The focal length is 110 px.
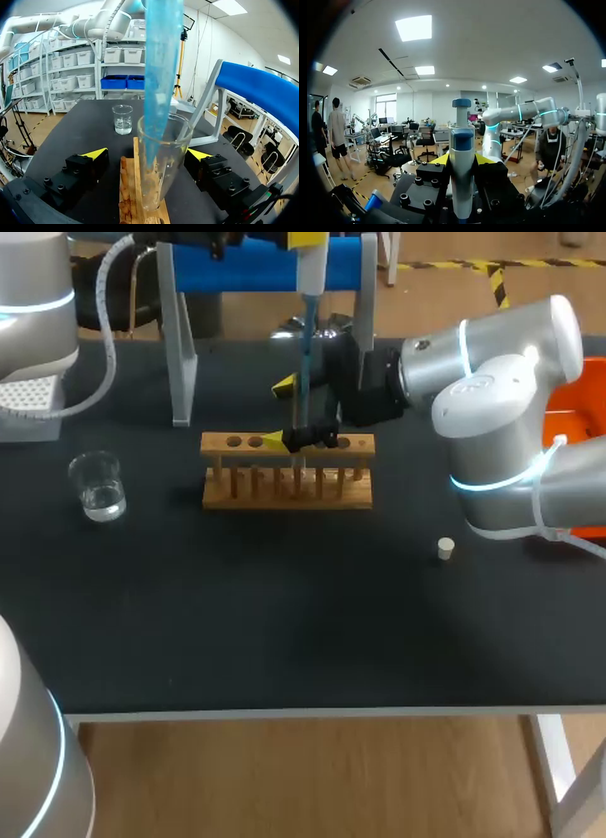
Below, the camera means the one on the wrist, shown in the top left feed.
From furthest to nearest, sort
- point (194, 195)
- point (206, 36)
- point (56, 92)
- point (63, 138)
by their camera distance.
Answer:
point (206, 36) → point (56, 92) → point (63, 138) → point (194, 195)

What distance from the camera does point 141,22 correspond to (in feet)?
5.312

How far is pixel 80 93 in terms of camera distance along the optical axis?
187.8cm

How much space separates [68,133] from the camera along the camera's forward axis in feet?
0.988

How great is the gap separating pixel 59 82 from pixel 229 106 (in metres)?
3.851

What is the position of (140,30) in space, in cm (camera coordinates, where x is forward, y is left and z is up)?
(133.4, 13.4, 127.8)

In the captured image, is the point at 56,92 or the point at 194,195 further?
the point at 56,92

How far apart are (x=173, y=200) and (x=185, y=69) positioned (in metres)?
2.471

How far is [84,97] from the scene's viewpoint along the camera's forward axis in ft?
5.920

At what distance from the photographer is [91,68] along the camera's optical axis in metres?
1.784

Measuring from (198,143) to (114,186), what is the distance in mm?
277

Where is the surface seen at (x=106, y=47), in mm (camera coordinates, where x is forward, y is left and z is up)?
(1676, 809, 1238)

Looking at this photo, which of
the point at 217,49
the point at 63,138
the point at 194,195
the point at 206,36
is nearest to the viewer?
the point at 194,195

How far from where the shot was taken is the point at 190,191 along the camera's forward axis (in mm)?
178

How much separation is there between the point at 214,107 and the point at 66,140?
2.237 m

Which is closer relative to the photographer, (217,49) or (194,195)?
(194,195)

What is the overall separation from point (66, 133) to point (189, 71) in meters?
2.512

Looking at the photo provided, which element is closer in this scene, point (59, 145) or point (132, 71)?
point (59, 145)

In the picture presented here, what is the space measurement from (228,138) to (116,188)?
1184 millimetres

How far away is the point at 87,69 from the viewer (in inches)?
70.11

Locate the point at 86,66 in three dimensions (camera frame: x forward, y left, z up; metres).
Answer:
(1.423, 1.021, 0.737)

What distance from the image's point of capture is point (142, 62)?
1.606 metres

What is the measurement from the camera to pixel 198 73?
228.9cm
